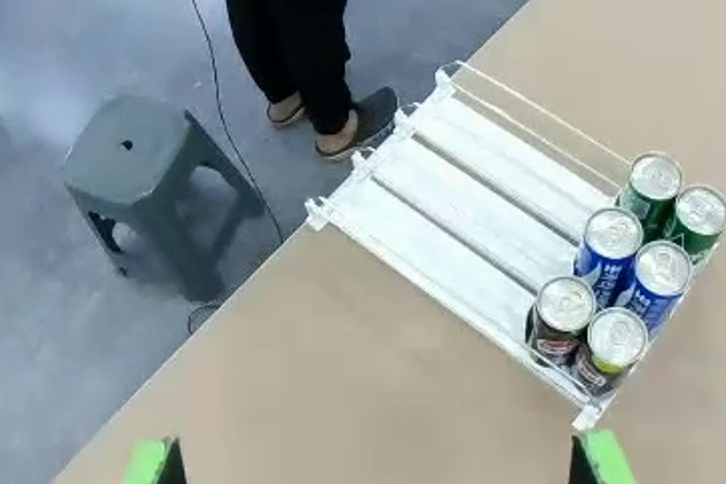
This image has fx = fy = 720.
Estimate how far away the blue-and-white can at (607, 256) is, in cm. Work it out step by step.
Actual size ≈ 4.8 cm
Edges: (579, 245), (630, 266)
Apparent size = √((630 − 579)² + (266 − 245)²) = 55 px
Distance = focal length × actual size ÷ apparent size = 720 × 4.8 ÷ 55 = 62.8 cm
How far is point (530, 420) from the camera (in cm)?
68.2
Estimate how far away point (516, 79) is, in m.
0.87
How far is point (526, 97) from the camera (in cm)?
85.9
